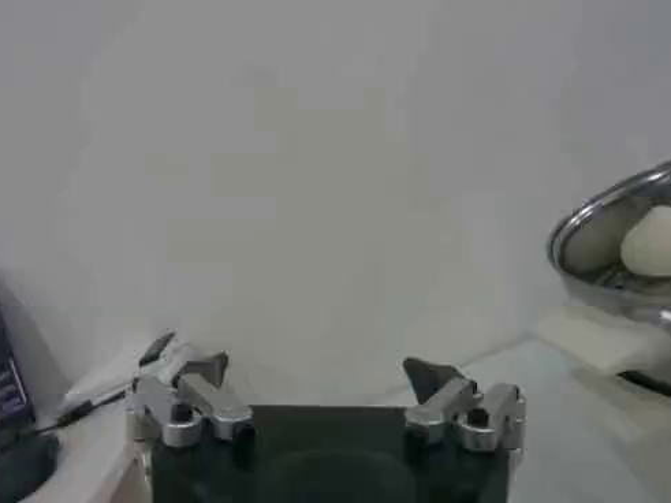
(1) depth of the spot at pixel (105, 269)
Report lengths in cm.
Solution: 68 cm.
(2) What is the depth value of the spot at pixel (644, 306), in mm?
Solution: 295 mm.
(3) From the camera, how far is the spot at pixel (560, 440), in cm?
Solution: 50 cm.
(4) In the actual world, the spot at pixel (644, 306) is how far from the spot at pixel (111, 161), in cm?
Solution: 65 cm.
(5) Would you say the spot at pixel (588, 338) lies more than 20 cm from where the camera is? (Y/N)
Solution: Y.
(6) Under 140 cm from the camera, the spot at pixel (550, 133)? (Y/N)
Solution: Y.
